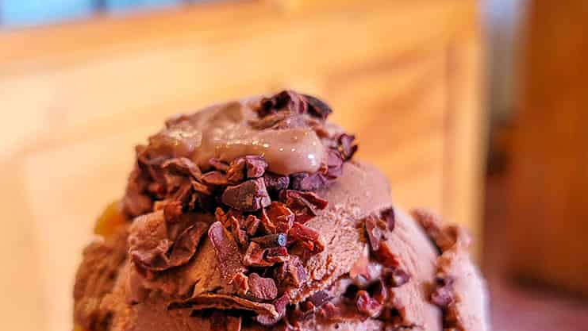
Looking at this picture, how long is the cacao nib at pixel <226, 304> in cm? Round it. Return JSON.
Answer:
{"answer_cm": 2}
How far away does the cacao nib at pixel <226, 304> sit from the point where this was shot in cm? Round it. Return JSON.
Answer:
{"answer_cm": 20}
